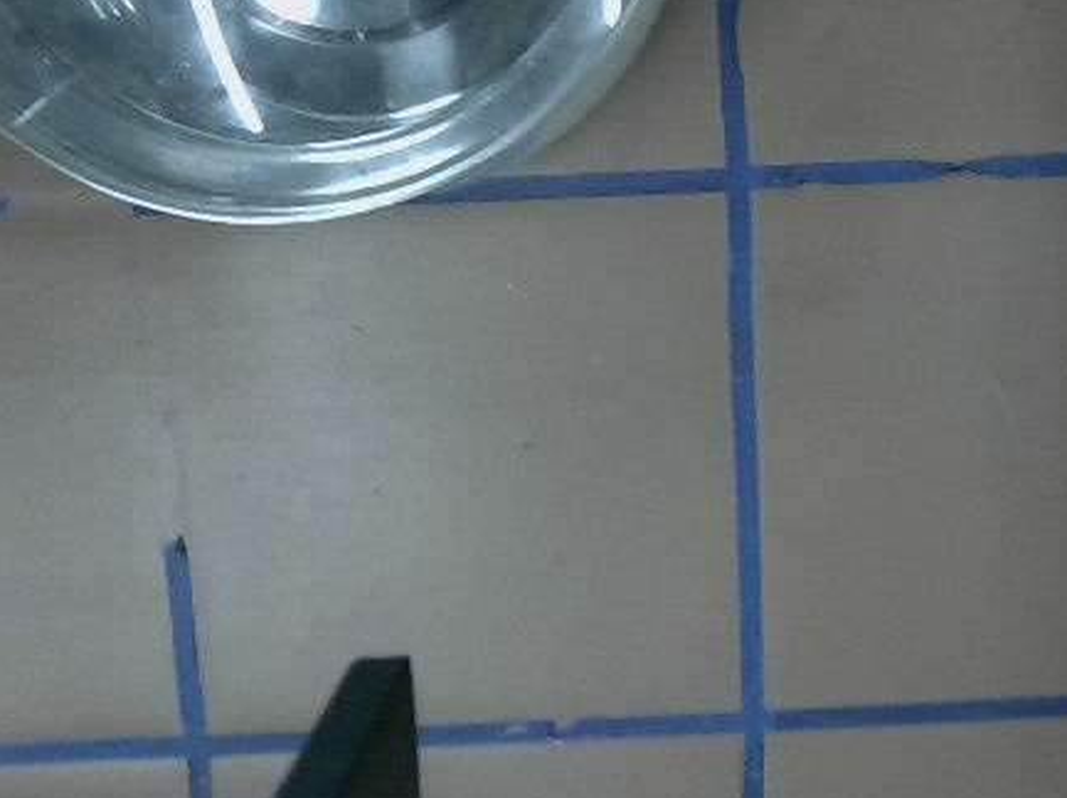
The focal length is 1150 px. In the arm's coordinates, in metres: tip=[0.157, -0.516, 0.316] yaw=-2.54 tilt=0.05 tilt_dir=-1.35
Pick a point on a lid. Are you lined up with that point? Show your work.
Lid: at (378, 13)
Where the gripper would land: (687, 350)
Gap right in the picture ~ -0.112 m
Gap up in the picture ~ 0.135 m
Picture right, in the arm's axes = (cos(yaw), sin(yaw)) = (cos(-2.54), sin(-2.54)) = (-0.824, -0.566)
Picture up, in the arm's axes = (-sin(yaw), cos(yaw)) = (0.566, -0.824)
Move = gap right * picture right + gap up * picture up = -0.112 * (-0.824, -0.566) + 0.135 * (0.566, -0.824) = (0.169, -0.048) m
Target = tip + move = (0.157, -0.516) + (0.169, -0.048) = (0.326, -0.564) m
Length of the move = sqrt(0.169**2 + (-0.048)**2) = 0.176 m
Lined up (within 0.02 m)? 0.176 >= 0.02, so no
